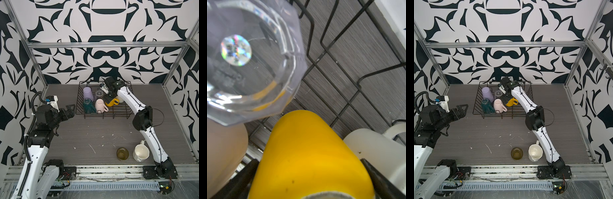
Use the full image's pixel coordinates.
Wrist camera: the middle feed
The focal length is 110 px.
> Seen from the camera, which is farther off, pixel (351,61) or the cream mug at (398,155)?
Farther: pixel (351,61)
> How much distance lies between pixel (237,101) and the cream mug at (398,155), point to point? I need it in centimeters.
They're about 14.0 centimeters apart.
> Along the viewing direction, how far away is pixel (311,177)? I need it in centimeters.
5.4 centimeters or so.
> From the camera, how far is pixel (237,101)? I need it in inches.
I'd estimate 2.3 inches.
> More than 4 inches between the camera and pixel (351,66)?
Yes
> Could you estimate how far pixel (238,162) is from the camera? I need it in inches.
Depth: 4.4 inches.
